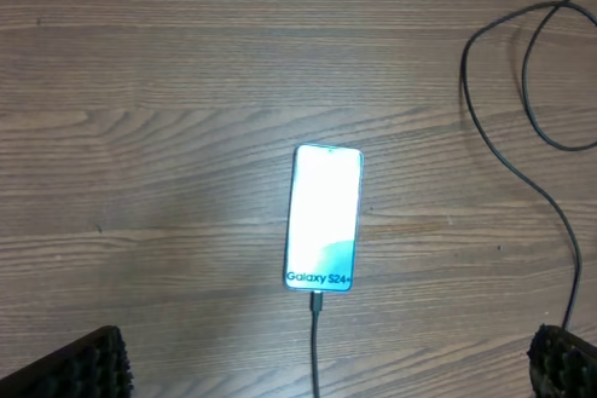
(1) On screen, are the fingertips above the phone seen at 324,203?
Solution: no
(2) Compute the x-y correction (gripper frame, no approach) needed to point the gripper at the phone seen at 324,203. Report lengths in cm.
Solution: 0.9 to the right and 11.2 down
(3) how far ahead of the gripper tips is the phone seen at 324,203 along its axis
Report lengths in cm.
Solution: 32.2
